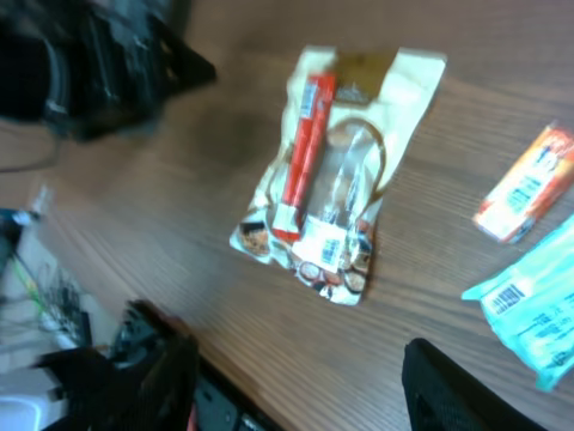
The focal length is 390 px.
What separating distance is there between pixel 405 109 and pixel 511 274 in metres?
0.155

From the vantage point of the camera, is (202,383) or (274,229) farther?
(202,383)

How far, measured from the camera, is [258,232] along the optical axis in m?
0.401

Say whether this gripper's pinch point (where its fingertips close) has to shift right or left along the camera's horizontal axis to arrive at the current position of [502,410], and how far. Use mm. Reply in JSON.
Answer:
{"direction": "right", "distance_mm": 30}

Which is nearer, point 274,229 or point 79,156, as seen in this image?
point 274,229

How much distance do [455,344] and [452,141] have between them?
16.1cm

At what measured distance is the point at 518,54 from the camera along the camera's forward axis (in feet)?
0.932

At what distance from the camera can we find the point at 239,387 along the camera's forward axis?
0.438 m

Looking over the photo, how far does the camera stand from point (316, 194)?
0.361m

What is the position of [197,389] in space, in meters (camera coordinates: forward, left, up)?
(0.443, 0.100, -0.197)

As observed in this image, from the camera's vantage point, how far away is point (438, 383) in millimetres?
71

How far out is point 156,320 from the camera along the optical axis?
52.9 cm

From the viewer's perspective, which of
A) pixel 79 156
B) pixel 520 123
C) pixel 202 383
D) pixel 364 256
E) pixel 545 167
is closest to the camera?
pixel 545 167

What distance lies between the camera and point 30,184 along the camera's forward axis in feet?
2.696

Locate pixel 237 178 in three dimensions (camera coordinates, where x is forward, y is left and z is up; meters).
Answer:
(0.466, 0.058, 0.044)

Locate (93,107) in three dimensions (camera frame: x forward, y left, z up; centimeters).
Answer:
(28.3, 13.9, 7.8)

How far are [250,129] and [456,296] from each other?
28.8 centimetres

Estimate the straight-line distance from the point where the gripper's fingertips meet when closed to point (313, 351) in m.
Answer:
0.302

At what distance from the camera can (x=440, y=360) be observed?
3.00 inches

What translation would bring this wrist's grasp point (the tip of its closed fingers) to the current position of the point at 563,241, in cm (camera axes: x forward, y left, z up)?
(14.4, -17.4, 1.8)

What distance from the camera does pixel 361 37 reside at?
372 mm

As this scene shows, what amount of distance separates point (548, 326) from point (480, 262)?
0.063 meters

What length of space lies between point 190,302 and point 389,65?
0.364m

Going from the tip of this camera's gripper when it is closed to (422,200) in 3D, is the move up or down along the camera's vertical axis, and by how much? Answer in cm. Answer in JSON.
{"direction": "up", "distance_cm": 4.7}

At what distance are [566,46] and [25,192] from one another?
92.8 cm

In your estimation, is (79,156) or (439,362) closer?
(439,362)

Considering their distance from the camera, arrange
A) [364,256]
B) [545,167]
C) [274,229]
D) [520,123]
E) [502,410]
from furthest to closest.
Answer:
[274,229], [364,256], [520,123], [545,167], [502,410]
